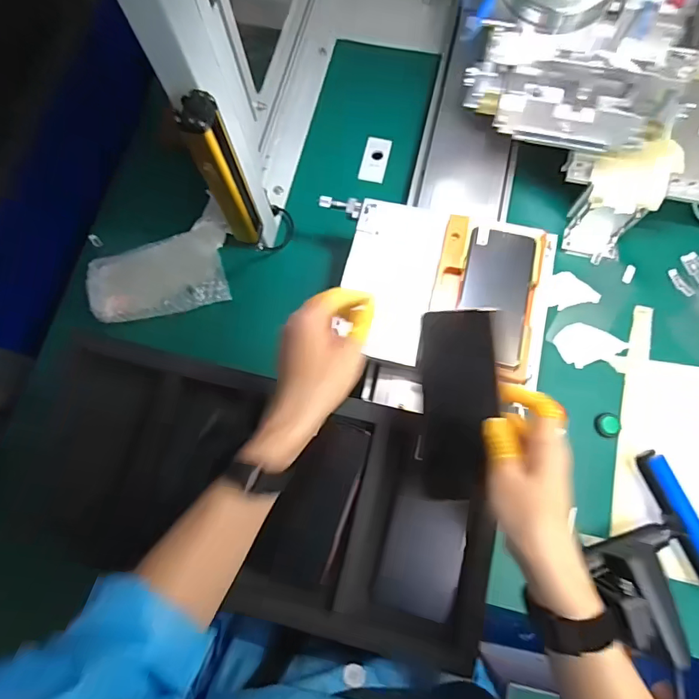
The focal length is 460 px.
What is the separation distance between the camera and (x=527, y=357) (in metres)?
0.492

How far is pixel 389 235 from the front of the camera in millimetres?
558

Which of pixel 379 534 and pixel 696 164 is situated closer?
pixel 379 534

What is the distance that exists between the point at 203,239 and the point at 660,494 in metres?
0.681

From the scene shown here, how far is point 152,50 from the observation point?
361 millimetres

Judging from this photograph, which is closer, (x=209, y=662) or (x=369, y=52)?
(x=209, y=662)

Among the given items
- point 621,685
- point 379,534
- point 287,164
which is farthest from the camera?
point 287,164

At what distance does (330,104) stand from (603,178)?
0.427 metres

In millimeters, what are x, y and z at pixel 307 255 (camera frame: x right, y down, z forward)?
(-70, -157, 760)

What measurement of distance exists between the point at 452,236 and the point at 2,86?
1.457 metres

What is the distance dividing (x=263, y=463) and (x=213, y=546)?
6.8cm

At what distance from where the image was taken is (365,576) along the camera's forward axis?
434mm

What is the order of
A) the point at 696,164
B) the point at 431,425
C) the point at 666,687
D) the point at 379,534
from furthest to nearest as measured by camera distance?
the point at 666,687, the point at 696,164, the point at 379,534, the point at 431,425

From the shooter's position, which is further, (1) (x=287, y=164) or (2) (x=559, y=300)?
(1) (x=287, y=164)

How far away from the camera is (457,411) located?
15.37 inches

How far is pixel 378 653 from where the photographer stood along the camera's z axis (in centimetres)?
42.0

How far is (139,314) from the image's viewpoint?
0.647 m

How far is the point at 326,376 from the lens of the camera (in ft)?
1.110

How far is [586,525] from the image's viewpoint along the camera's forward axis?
22.55 inches

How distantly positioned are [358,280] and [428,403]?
0.200 m

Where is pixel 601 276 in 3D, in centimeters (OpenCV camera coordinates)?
(35.4, -10.2, 64.0)

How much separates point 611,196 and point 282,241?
0.442 m

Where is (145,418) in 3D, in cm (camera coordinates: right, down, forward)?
(-21.1, 7.1, 47.2)
